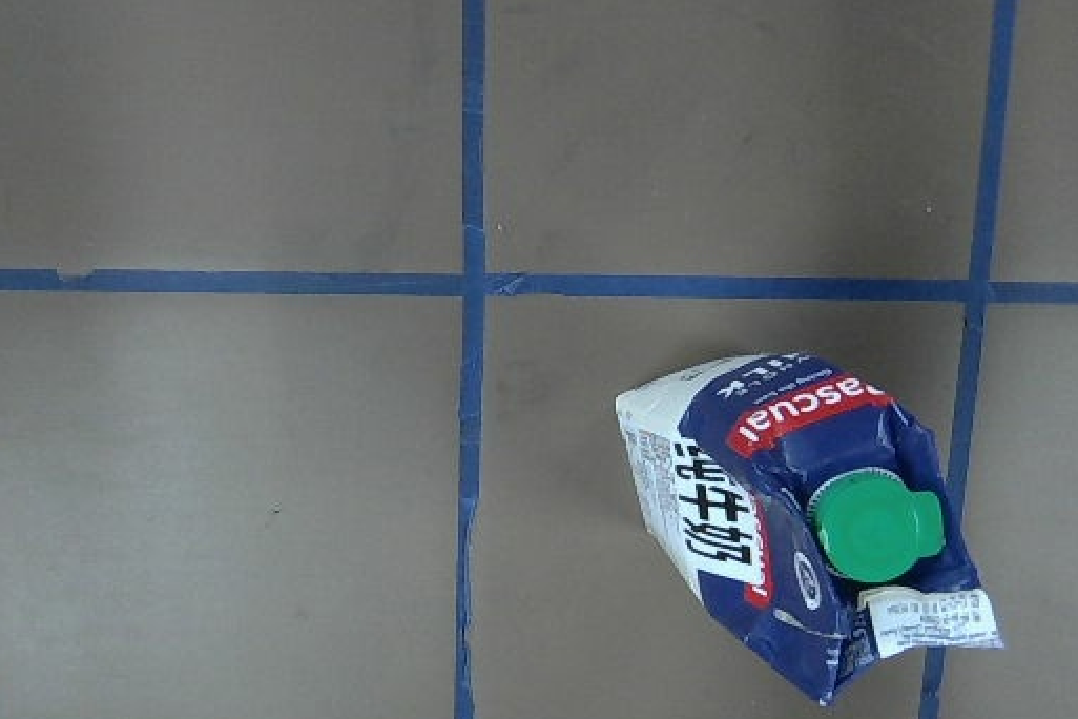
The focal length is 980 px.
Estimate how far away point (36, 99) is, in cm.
43.3
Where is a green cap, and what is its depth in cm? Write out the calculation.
Position in the image: (877, 526)
Edges: (824, 548), (931, 494)
Apparent size = sqrt((931 - 824)**2 + (548 - 494)**2) = 120 px
Real size ~ 3.5 cm
Depth = focal length * real size / apparent size = 980 * 3.5 / 120 = 28.6 cm
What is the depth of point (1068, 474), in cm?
48.0
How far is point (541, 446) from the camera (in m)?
0.470
